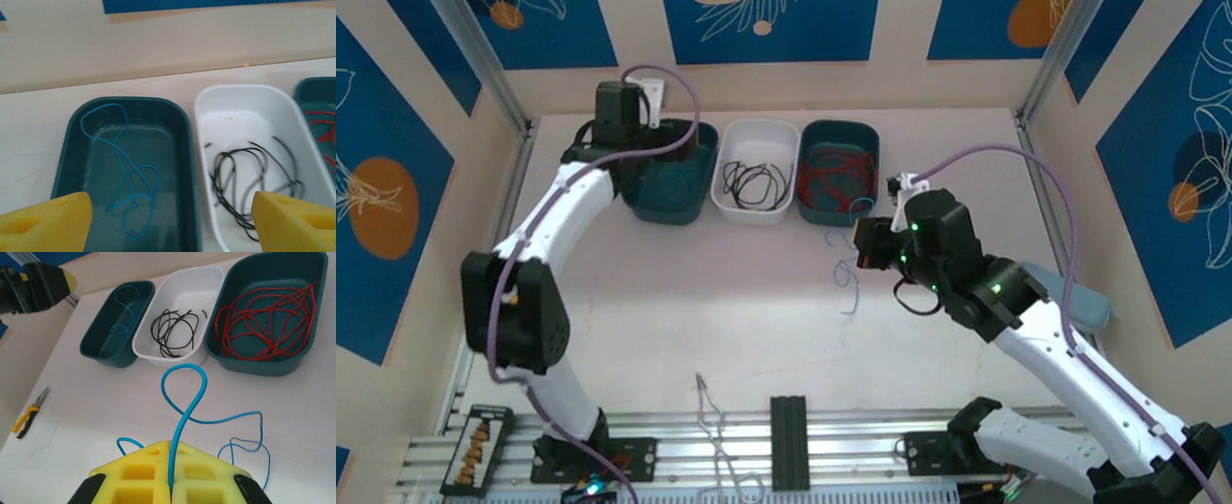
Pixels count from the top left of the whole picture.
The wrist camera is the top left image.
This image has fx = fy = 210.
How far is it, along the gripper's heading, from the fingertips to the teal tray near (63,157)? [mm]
135 mm.
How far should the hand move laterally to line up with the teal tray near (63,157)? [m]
0.128 m left.
